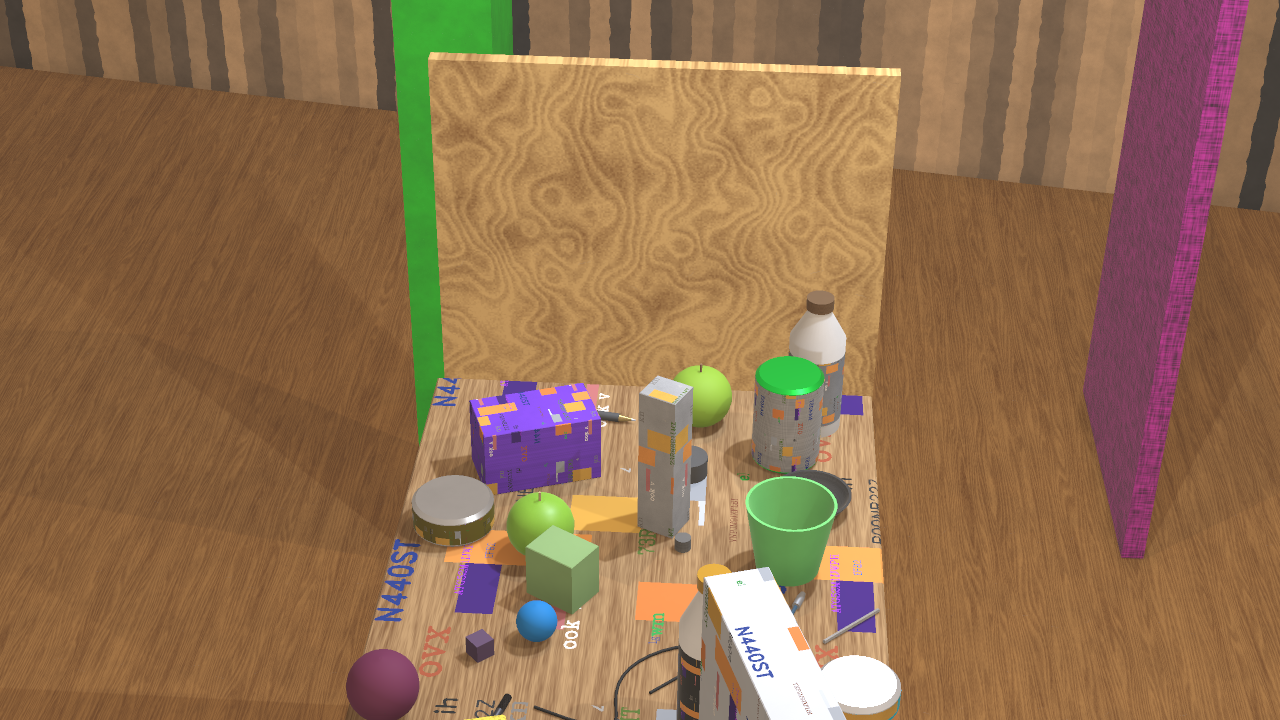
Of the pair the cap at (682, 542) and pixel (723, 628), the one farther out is the cap at (682, 542).
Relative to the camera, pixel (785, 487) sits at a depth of 2.00 m.
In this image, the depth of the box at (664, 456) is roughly 1.98 m.
